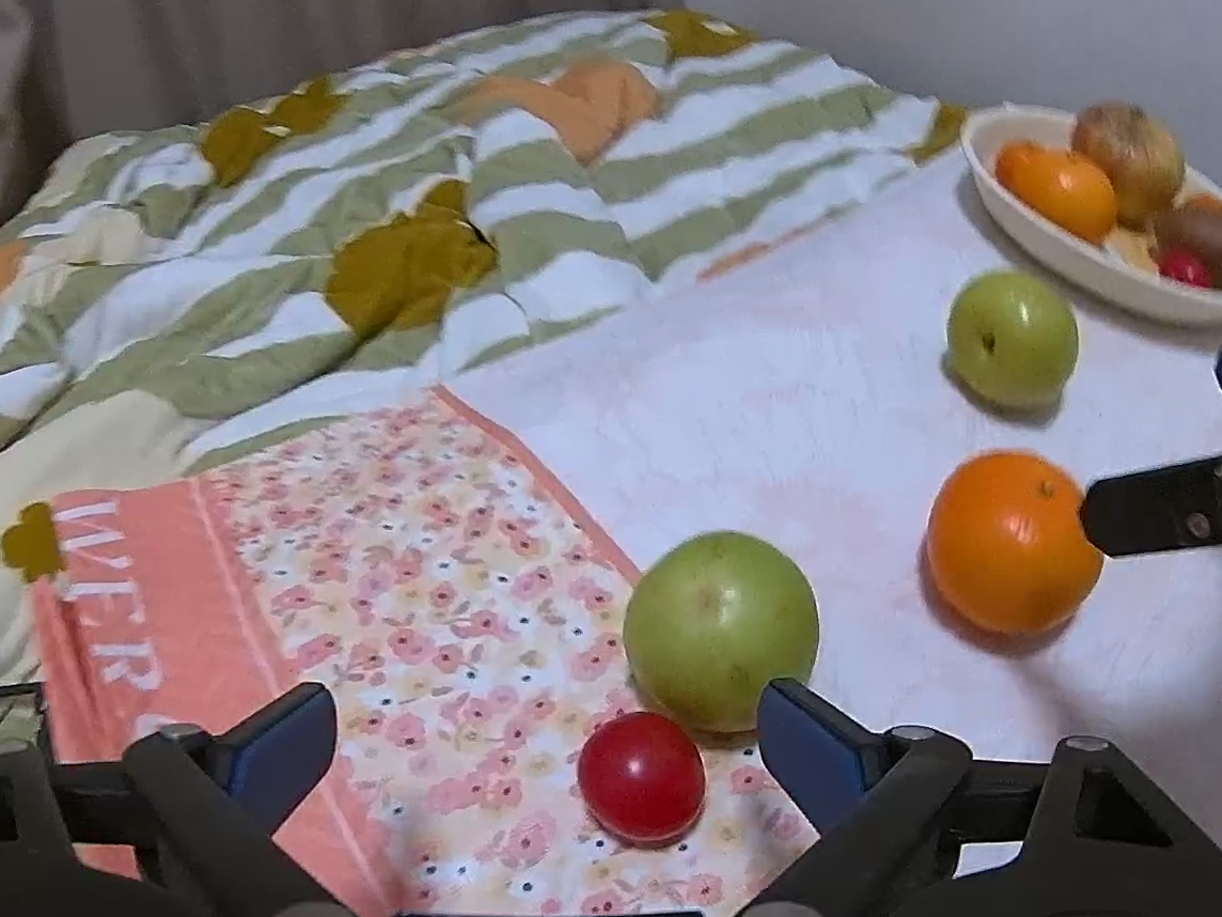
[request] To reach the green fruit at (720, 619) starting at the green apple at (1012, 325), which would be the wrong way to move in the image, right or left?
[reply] right
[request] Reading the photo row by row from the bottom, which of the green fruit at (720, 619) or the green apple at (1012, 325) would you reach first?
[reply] the green fruit
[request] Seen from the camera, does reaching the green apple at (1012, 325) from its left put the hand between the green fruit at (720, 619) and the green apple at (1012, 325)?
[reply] yes
